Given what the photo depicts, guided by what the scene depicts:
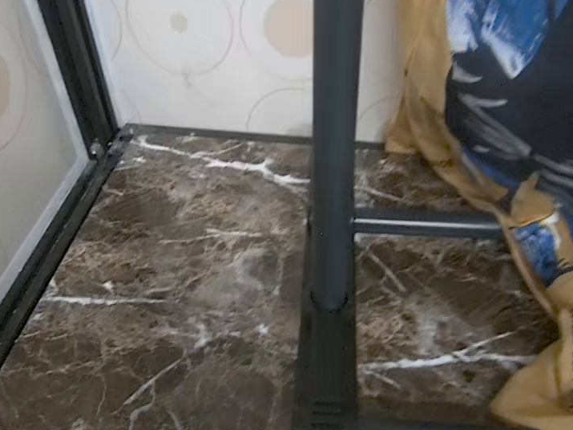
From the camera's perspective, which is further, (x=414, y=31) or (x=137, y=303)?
(x=137, y=303)

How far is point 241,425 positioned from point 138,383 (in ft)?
0.245

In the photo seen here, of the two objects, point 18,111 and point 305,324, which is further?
point 18,111

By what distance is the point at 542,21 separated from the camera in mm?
279

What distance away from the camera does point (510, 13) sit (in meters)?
0.294

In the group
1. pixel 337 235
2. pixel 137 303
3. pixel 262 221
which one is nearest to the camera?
pixel 337 235

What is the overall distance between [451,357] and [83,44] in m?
0.414

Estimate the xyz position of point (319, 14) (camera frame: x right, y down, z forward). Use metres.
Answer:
(0.014, -0.078, 0.219)

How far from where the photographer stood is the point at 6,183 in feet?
1.515

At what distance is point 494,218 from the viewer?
1.319 ft

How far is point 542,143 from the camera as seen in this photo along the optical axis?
310mm

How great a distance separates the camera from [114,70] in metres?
0.551

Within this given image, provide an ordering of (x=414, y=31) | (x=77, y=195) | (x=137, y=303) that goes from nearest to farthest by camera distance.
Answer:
(x=414, y=31) < (x=137, y=303) < (x=77, y=195)

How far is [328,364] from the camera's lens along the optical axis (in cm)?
32.1

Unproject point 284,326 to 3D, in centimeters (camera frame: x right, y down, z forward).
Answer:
(-0.2, 7.2, 38.4)

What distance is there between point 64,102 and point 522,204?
430 millimetres

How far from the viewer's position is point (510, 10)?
0.962ft

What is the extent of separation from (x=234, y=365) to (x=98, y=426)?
0.089 m

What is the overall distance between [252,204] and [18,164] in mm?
211

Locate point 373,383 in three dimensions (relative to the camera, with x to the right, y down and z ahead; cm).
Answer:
(5.6, 10.1, 35.4)

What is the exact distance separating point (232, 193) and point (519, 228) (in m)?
0.235

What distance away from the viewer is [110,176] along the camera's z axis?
0.501m

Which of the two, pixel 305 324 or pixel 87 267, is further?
pixel 87 267
